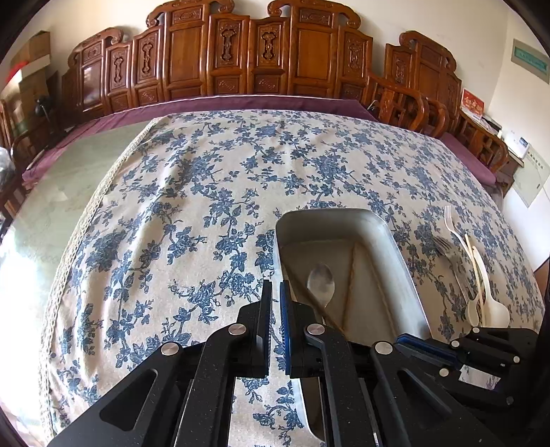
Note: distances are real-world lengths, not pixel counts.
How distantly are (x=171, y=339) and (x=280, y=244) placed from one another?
154mm

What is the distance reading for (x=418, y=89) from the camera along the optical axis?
3.240ft

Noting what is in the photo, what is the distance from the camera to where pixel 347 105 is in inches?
38.85

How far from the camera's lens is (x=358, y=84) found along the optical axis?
101.3cm

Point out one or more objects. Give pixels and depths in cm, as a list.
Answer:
- metal tray (371,263): 24.1 cm
- metal spoon (320,280): 22.3 cm

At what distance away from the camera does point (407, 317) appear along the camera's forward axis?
0.169m

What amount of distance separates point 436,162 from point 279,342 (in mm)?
604

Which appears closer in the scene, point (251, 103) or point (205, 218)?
point (205, 218)

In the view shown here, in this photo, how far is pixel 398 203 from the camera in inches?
12.77

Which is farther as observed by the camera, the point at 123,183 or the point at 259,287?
the point at 123,183

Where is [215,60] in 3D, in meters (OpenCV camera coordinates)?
(-0.322, -0.890, 0.908)

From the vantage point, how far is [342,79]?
1.001 m

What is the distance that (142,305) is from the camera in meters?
0.189

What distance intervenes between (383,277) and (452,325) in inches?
5.02

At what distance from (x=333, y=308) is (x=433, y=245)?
0.664 feet

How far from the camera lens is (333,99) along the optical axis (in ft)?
3.384

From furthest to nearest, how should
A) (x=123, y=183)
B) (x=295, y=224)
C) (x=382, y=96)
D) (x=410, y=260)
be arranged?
1. (x=382, y=96)
2. (x=123, y=183)
3. (x=410, y=260)
4. (x=295, y=224)

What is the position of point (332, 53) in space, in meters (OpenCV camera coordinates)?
(0.319, -0.953, 0.910)
